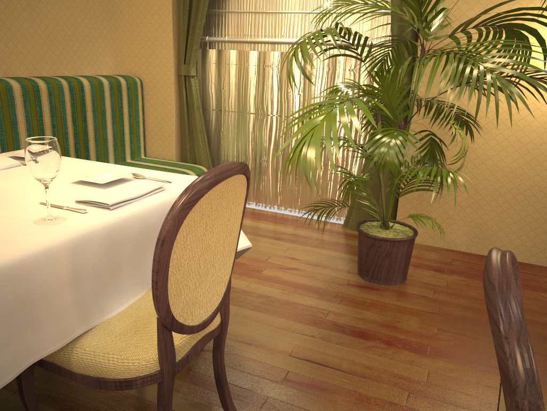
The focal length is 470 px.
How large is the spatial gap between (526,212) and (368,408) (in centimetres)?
192

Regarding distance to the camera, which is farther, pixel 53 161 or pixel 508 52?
pixel 508 52

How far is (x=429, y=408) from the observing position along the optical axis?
5.73 ft

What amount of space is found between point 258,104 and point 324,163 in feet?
2.35

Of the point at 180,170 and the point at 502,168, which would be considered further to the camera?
the point at 180,170

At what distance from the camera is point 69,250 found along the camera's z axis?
3.98 feet

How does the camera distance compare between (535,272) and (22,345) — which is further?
(535,272)

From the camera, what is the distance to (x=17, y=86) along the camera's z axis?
9.47ft

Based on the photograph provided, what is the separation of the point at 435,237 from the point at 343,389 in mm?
1760

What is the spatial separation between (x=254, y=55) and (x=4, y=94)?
1.77 m

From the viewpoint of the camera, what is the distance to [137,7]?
3.78m

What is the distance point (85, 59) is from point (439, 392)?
3.24 metres

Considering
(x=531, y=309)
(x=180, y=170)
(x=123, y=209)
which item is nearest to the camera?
(x=123, y=209)

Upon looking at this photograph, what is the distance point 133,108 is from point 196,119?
52 centimetres

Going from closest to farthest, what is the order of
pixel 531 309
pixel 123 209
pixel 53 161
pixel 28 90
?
pixel 53 161
pixel 123 209
pixel 531 309
pixel 28 90

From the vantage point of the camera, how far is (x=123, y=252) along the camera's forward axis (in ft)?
4.55

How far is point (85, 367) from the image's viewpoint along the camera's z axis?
123 cm

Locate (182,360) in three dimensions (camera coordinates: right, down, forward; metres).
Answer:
(-0.25, 0.42, 1.29)

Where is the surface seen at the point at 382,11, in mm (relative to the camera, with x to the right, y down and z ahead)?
(738, -1315, 3217)

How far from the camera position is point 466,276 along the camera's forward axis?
9.37ft

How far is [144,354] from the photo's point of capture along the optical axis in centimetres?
123

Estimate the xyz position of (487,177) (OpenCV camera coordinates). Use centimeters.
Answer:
(138, -18, 305)

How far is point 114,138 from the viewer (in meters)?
3.71
